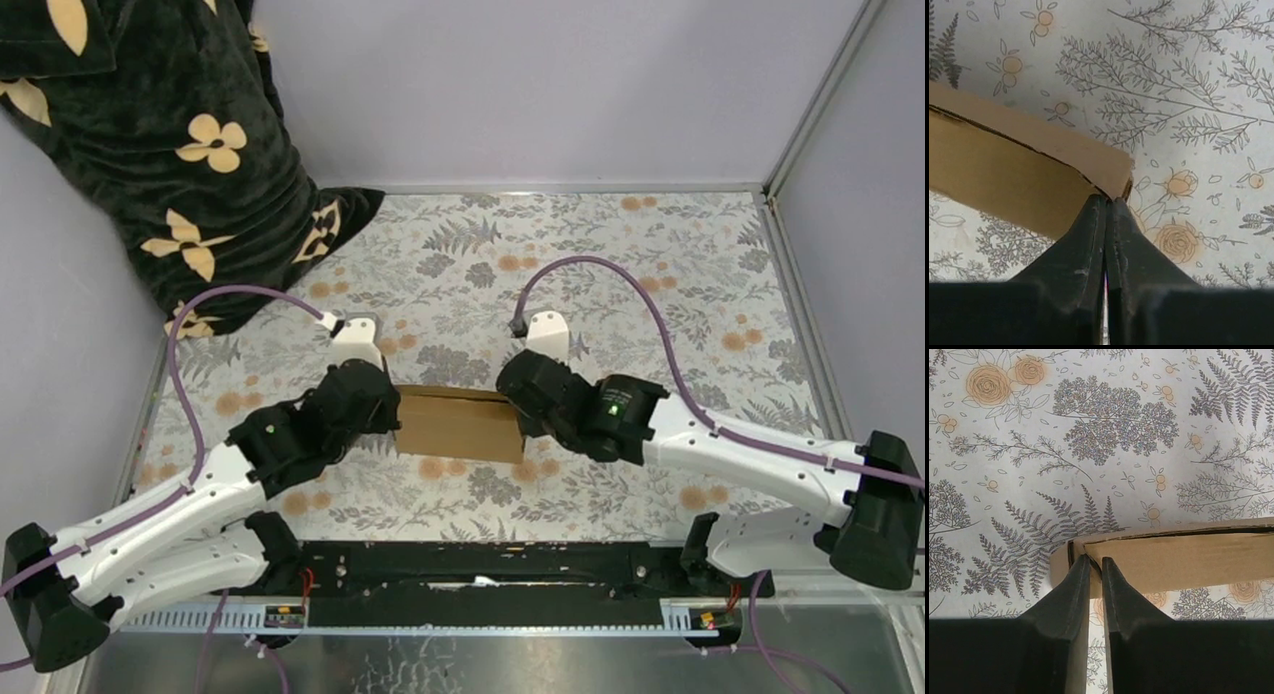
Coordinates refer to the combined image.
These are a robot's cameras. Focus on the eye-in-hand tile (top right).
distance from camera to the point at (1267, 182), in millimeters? 288mm.
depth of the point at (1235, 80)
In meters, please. 0.282m.
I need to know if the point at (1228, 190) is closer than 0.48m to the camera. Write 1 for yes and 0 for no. 1
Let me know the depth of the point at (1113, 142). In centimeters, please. 29.5cm.
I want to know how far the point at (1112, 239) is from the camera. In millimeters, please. 106mm.
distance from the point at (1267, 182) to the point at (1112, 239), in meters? 0.209m.
